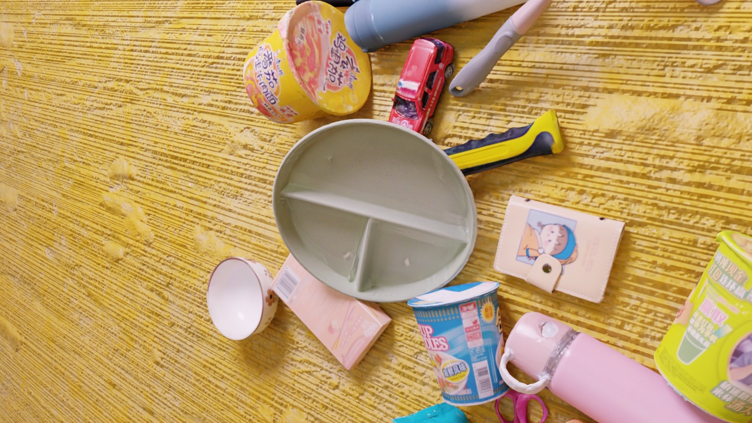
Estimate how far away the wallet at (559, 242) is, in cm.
54.4
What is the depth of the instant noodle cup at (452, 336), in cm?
56.2
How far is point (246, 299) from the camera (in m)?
0.73
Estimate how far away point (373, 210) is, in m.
0.59
